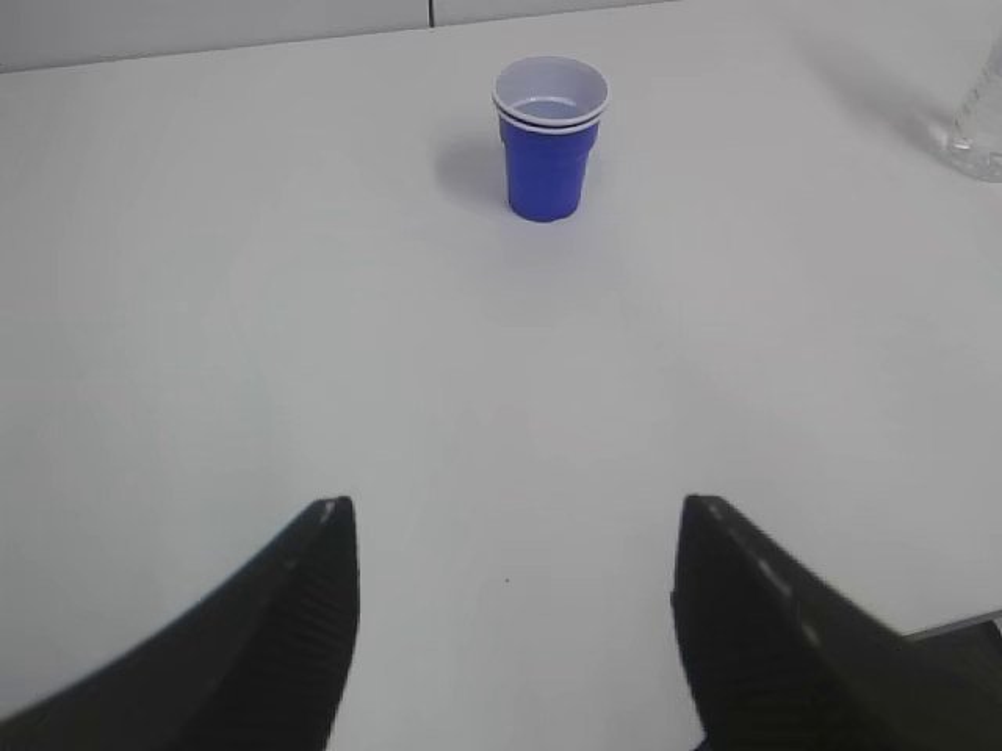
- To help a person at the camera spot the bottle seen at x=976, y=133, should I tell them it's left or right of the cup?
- right
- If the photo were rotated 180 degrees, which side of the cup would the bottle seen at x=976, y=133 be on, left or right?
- left
